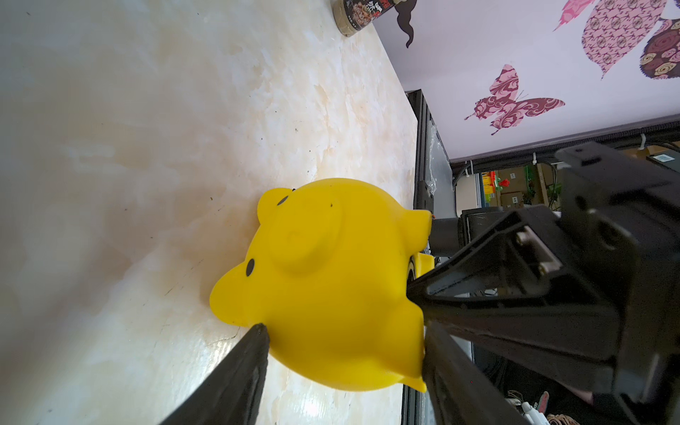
* **distance from camera to the yellow piggy bank located at (x=323, y=258) (millimetres):** 103
* **the yellow piggy bank located at (x=323, y=258) measured width (millimetres):** 97
